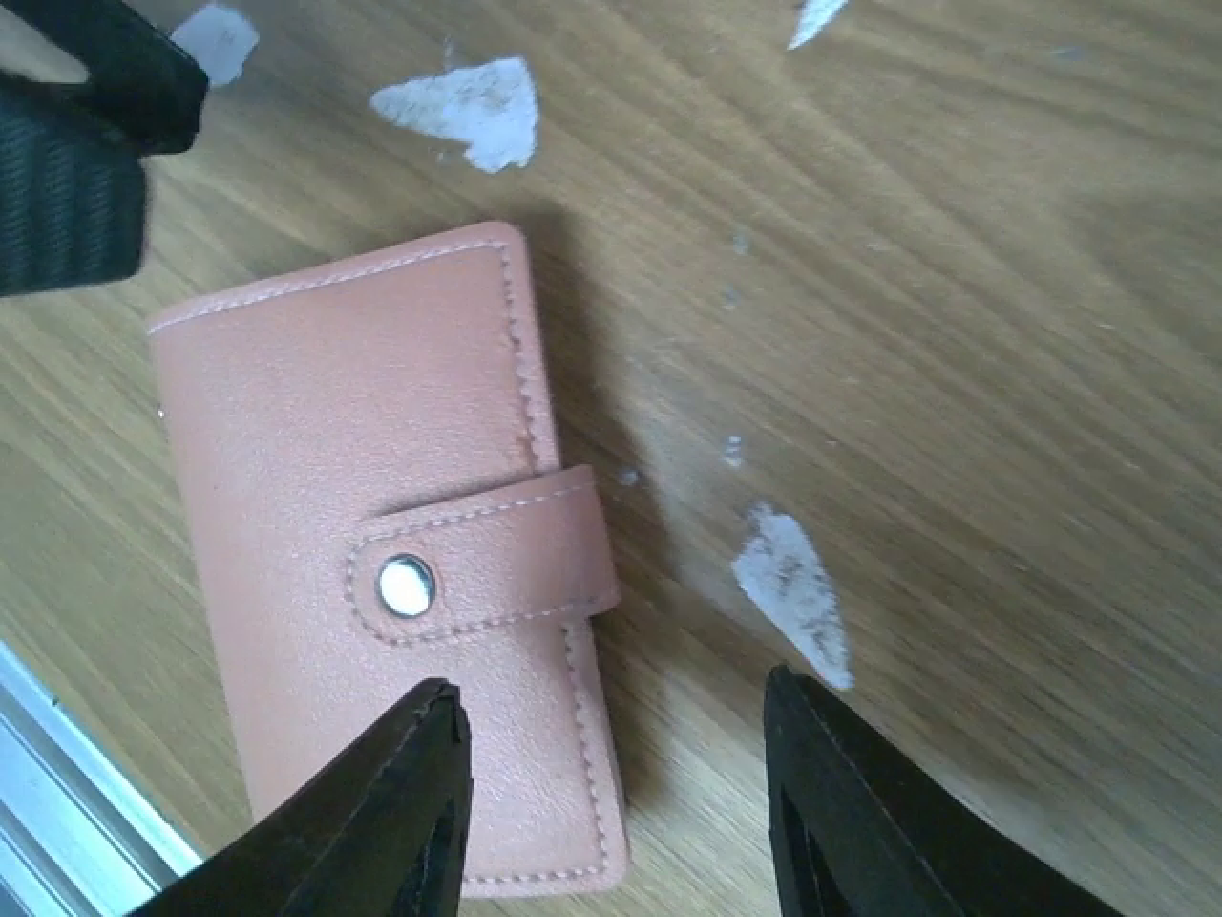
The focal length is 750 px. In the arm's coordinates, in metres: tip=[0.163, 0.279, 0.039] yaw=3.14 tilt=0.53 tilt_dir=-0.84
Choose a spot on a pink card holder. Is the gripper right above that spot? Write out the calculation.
Pink card holder: pixel (396, 533)
Where the gripper would land: (683, 648)
Gap right in the image ≈ -0.040 m
Gap up in the image ≈ 0.021 m
Image right, in the arm's axes = (cos(yaw), sin(yaw)) = (cos(3.14), sin(3.14)) = (-1.000, 0.002)
Image up, in the arm's axes = (-sin(yaw), cos(yaw)) = (-0.002, -1.000)
Move = gap right × image right + gap up × image up = -0.040 × (-1.000, 0.002) + 0.021 × (-0.002, -1.000) = (0.040, -0.021) m
Goal = tip + move = (0.163, 0.279) + (0.040, -0.021) = (0.203, 0.258) m
Length of the move = √(0.040² + (-0.021)²) = 0.045 m
Lined up (within 0.02 m)? 0.045 ≥ 0.02, so no
